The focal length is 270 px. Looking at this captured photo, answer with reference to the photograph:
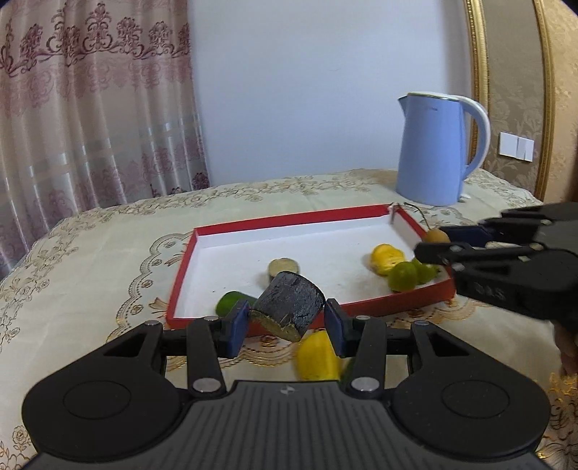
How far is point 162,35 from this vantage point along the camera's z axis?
85.6 centimetres

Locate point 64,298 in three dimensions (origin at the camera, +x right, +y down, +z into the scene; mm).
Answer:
(-337, 87, 300)

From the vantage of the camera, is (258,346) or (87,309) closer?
(258,346)

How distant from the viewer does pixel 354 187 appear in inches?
23.56

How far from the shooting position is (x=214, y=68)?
1073 mm

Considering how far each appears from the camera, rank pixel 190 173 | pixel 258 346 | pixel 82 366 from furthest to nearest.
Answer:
pixel 190 173 > pixel 258 346 > pixel 82 366

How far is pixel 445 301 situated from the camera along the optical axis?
270 mm

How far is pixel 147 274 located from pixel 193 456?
365mm

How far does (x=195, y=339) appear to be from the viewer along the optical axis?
0.083 m

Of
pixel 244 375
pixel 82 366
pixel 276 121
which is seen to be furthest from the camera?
pixel 276 121

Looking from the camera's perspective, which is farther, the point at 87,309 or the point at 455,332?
the point at 87,309

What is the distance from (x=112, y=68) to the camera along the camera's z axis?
26.71 inches

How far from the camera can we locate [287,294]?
0.142 metres

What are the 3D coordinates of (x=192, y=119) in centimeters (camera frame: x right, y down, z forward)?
(-47.3, -60.7, 120.8)

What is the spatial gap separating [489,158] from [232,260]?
3.326ft

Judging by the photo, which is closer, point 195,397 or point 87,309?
point 195,397

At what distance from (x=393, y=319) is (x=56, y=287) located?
49.6 centimetres

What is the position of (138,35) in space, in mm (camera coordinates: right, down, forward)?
(-648, -896, 790)

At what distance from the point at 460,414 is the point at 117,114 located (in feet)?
3.676

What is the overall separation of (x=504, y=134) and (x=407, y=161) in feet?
2.152

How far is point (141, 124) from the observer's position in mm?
941

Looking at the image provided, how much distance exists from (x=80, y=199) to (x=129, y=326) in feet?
2.449

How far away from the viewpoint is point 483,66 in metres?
0.621
